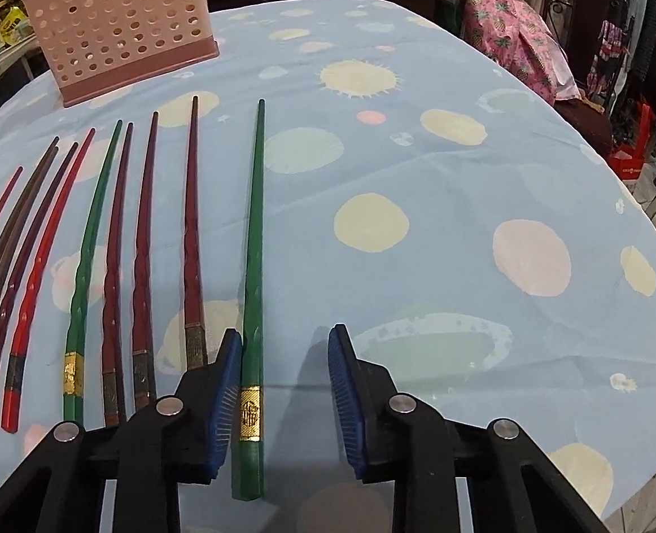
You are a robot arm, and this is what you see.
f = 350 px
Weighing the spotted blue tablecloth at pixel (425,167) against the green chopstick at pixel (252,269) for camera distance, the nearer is the green chopstick.
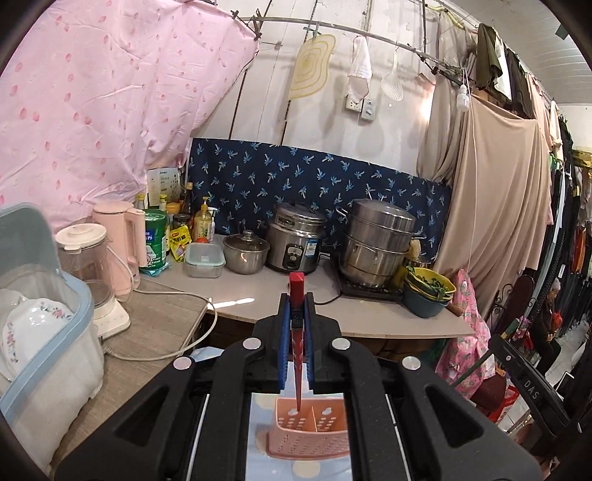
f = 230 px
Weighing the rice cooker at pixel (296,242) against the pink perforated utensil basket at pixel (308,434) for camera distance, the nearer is the pink perforated utensil basket.
